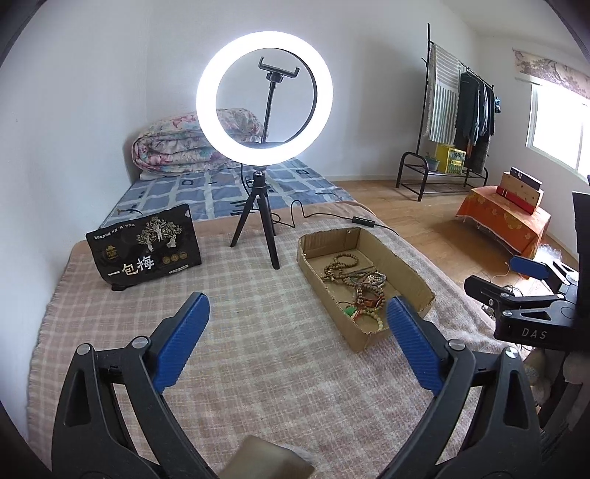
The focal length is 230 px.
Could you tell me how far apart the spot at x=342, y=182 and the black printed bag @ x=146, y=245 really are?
184.3 cm.
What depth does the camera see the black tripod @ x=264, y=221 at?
47.6 cm.
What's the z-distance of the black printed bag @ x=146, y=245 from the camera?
38.8 cm.
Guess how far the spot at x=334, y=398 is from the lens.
24.7 cm.
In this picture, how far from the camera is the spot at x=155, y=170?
100.5 cm.
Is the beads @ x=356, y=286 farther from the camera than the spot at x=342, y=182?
No.
